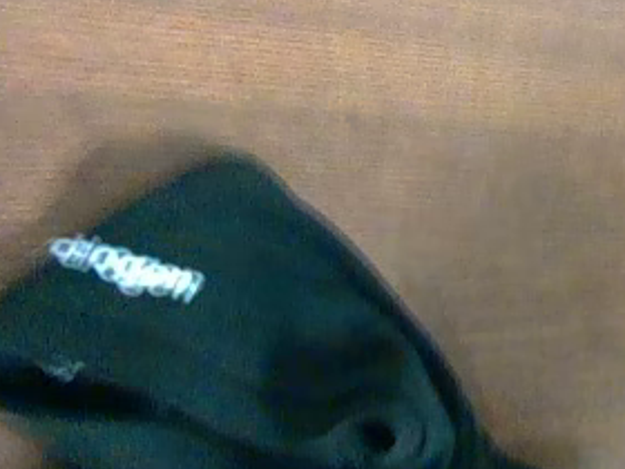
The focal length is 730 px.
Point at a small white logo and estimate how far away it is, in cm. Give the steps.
Pixel: (126, 273)
Endpoints: (49, 246), (195, 294)
Apparent size = √((195 − 49)² + (294 − 246)²) = 154 px
True size ≈ 4.2 cm
Depth = focal length × true size ÷ apparent size = 730 × 4.2 ÷ 154 = 19.9 cm
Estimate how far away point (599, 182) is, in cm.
33.7
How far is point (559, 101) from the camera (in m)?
0.338
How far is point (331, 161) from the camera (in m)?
0.272
